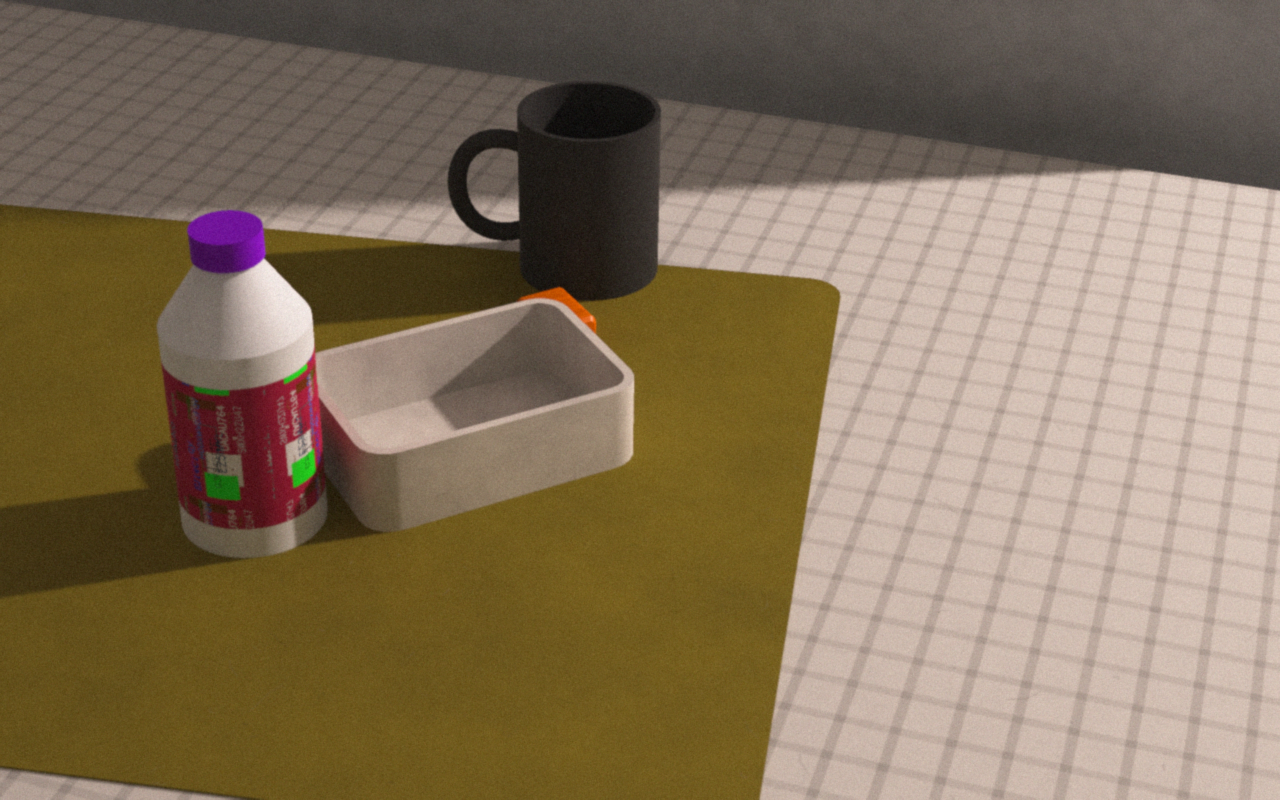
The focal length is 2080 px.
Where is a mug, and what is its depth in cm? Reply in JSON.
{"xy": [577, 188], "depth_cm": 104.6}
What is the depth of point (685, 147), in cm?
123.9
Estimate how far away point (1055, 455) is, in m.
0.968
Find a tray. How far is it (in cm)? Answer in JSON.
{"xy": [464, 393], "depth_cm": 99.7}
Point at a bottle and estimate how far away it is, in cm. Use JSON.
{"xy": [242, 396], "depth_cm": 84.7}
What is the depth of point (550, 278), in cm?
108.0
